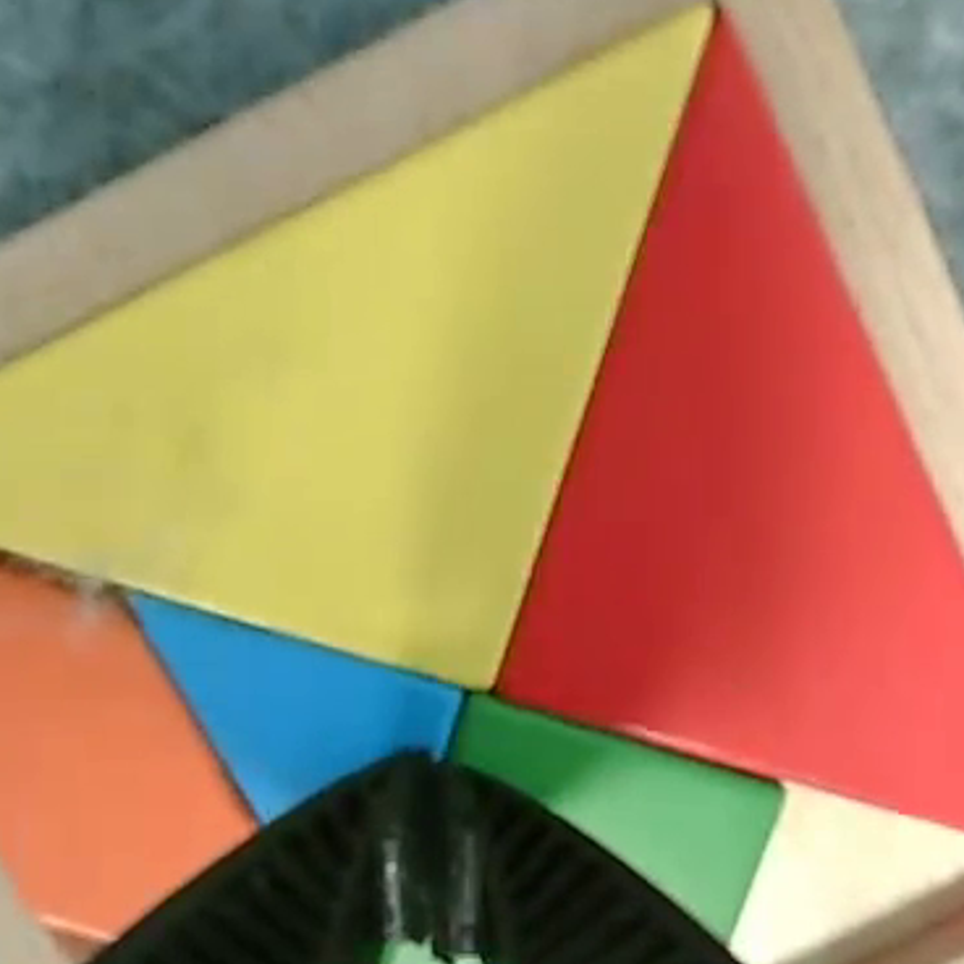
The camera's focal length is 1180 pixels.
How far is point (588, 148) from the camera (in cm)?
11.0
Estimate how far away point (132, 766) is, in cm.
11.9
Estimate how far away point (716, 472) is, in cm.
11.6
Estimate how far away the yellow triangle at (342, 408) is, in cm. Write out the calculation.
Real size ≈ 4.8 cm
Endpoints: (252, 235), (486, 683)
Size in pixels = √((486 − 252)² + (683 − 235)²) = 505 px
Distance = focal length × real size ÷ size in pixels = 1180 × 4.8 ÷ 505 = 11.2 cm
